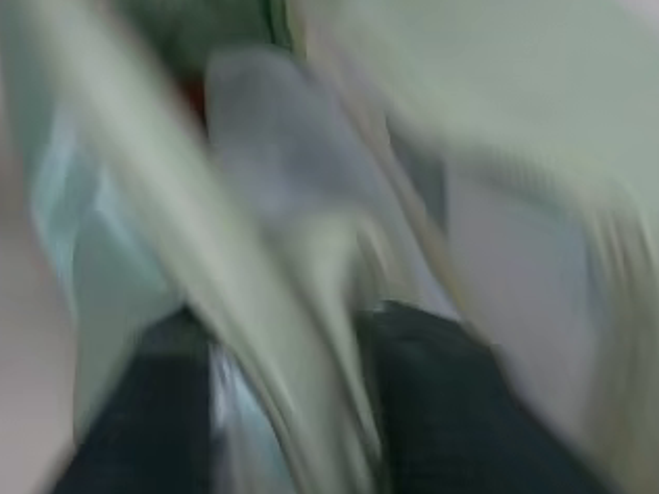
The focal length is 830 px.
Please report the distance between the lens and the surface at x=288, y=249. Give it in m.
Approximately 0.091 m.
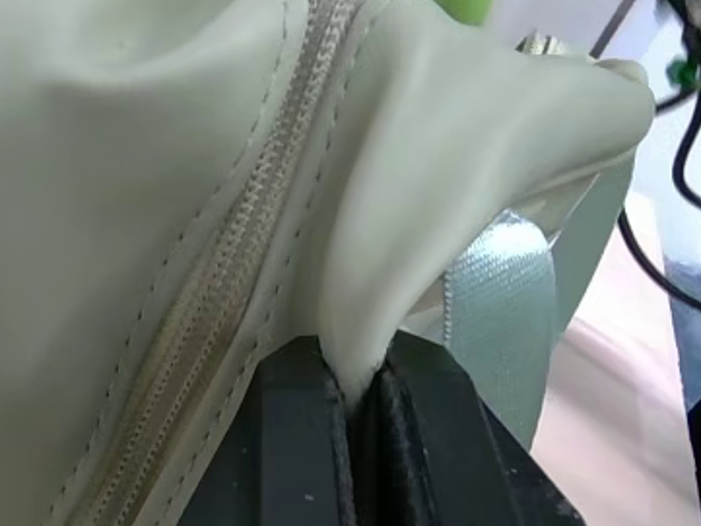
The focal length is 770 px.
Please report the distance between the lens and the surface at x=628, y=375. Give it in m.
Approximately 0.426 m.
